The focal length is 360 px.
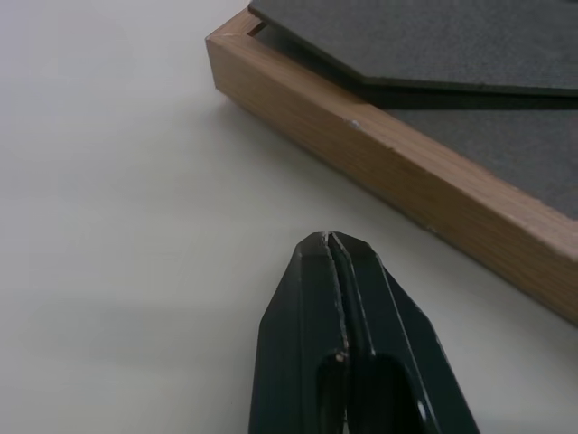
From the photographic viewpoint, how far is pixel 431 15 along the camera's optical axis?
0.112 meters

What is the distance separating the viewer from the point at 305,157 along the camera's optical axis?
116mm

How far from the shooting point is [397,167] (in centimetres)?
9.0

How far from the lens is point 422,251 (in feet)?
0.333

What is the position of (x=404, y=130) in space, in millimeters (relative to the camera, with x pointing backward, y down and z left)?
(-93, -23, -30)

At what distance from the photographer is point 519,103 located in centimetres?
10.6

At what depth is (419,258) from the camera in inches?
3.97

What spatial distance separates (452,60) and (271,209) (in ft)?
0.222

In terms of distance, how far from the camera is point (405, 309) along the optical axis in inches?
2.54

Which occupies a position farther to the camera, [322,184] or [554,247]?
[322,184]

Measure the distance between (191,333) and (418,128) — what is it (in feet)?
0.262

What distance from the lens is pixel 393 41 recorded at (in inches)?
3.93

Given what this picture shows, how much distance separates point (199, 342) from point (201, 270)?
0.019 metres

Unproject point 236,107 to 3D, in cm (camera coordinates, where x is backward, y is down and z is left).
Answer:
(-12.6, -3.9, 1.9)

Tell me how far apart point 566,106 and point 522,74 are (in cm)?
1.8

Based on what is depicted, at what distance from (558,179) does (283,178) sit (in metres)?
0.076

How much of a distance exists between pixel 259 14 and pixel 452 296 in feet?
0.311

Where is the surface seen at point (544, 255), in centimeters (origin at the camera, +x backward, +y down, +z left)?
(-8.1, 0.9, -5.9)

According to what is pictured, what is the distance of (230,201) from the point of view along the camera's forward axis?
0.359 ft

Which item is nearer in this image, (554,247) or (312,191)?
(554,247)
